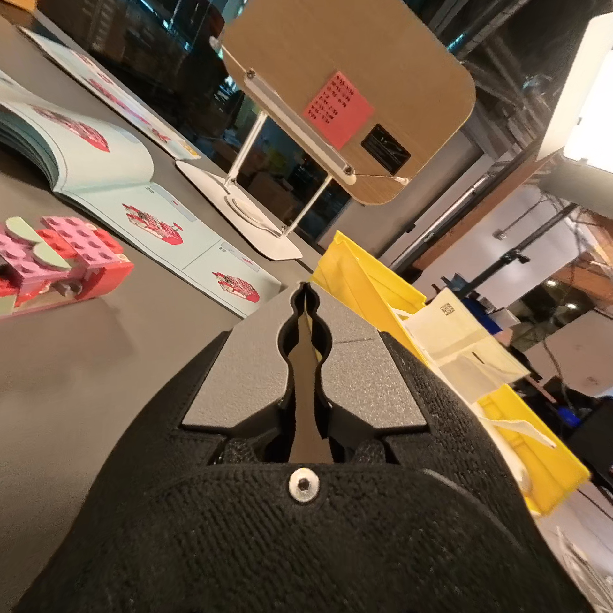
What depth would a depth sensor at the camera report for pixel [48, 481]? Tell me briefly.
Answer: The range from the camera to pixel [48, 481] is 0.09 m.
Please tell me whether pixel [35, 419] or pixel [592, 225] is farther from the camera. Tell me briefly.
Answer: For pixel [35, 419] versus pixel [592, 225], the deeper object is pixel [592, 225].
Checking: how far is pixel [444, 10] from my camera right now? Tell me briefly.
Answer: Pixel [444, 10] is at a depth of 2.12 m.
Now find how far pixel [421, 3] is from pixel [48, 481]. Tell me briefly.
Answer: From pixel [48, 481] to pixel [421, 3] it is 4.59 m.
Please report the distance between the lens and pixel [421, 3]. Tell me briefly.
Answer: Pixel [421, 3] has a depth from the camera of 2.84 m.
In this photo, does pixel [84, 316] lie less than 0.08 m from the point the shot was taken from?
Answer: No.
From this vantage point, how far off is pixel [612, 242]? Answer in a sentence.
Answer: From the look of it, pixel [612, 242] is 3.94 m from the camera.
